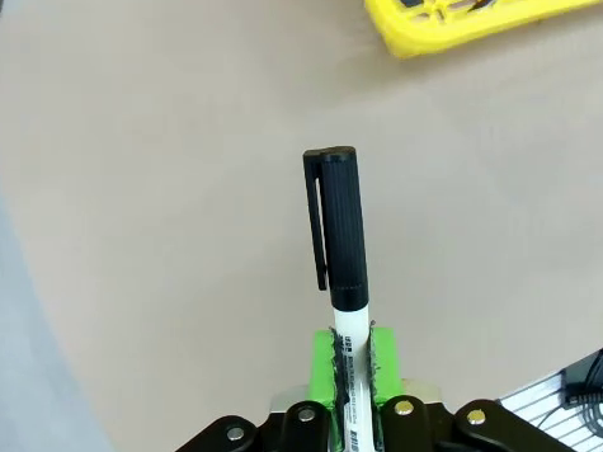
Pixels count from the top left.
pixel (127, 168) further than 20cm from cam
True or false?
true
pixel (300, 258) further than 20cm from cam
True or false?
true
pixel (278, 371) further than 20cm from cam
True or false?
true
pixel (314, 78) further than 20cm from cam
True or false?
true
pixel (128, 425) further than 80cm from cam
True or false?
false
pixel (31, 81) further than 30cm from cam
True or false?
true
